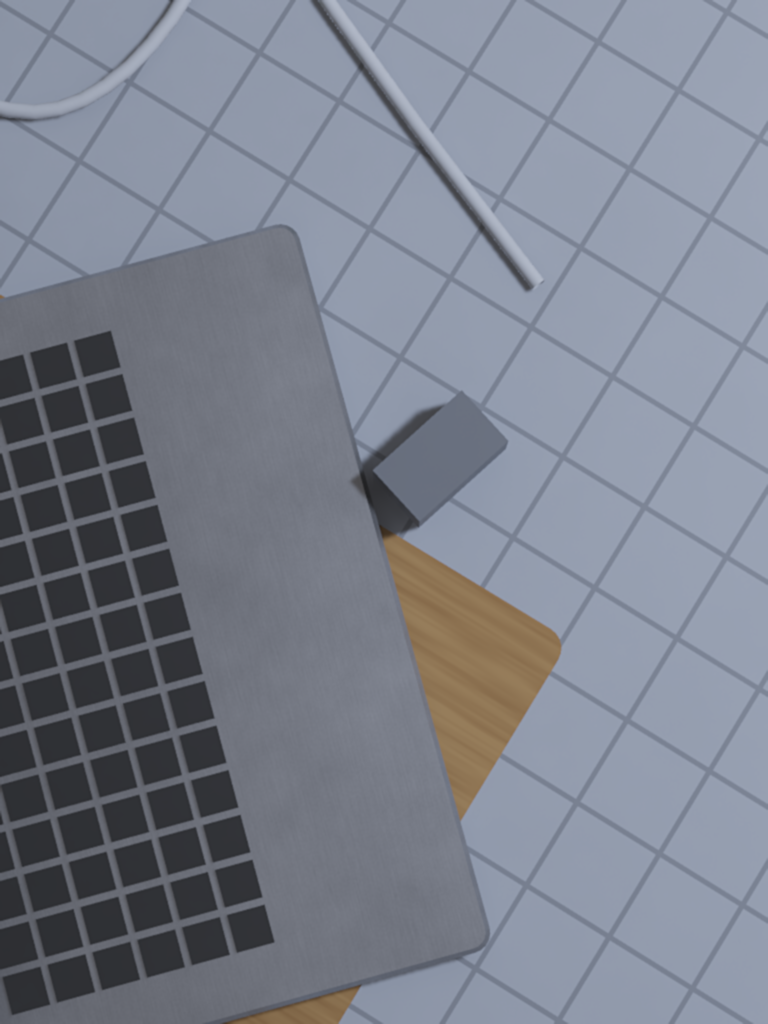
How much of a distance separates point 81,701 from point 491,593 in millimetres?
177

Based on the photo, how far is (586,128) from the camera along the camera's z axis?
4.043 ft

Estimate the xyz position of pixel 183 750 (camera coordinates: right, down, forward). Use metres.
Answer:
(-0.083, 0.098, 1.191)

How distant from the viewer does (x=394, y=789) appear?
1.190m

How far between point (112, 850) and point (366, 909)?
0.107 m

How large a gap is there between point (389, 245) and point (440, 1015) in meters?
0.324

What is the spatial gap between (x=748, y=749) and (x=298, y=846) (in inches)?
7.55

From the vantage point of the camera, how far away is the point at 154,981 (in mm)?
1182

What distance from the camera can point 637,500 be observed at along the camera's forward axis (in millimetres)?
1215

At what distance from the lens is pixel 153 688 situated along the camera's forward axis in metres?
1.194

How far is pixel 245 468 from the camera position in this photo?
120.4cm

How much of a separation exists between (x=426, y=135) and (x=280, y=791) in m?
0.284

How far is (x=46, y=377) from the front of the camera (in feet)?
3.960

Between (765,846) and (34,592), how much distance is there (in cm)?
32.1

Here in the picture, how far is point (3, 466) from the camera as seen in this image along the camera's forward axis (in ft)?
3.947

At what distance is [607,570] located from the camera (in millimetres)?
1212

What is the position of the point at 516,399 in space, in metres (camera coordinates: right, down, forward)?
(0.056, -0.048, 1.220)

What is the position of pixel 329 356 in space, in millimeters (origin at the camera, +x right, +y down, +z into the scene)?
(-23, -65, 1210)
